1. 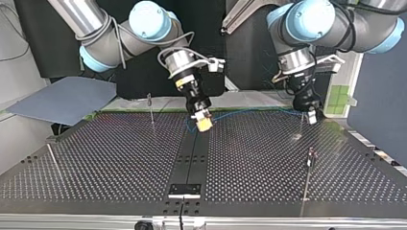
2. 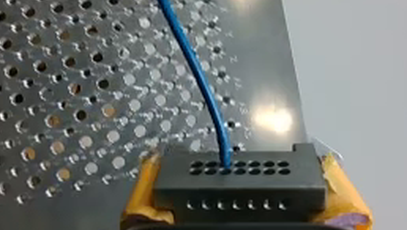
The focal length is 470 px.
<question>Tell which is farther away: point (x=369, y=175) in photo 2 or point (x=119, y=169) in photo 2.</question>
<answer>Point (x=369, y=175) in photo 2.</answer>
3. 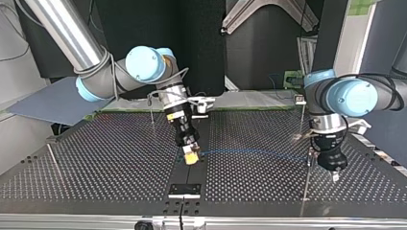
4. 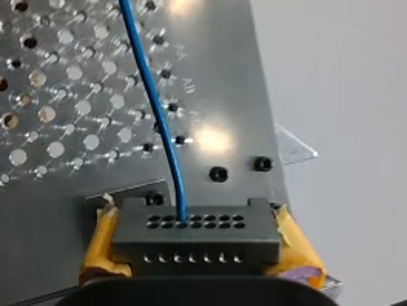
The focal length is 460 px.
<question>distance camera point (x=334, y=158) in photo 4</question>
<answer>Roughly 33.2 cm.</answer>
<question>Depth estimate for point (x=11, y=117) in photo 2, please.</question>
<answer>Roughly 35.0 cm.</answer>
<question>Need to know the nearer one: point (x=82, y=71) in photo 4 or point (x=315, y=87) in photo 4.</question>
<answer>Point (x=82, y=71) in photo 4.</answer>
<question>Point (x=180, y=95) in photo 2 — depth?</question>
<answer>Roughly 36.8 cm.</answer>
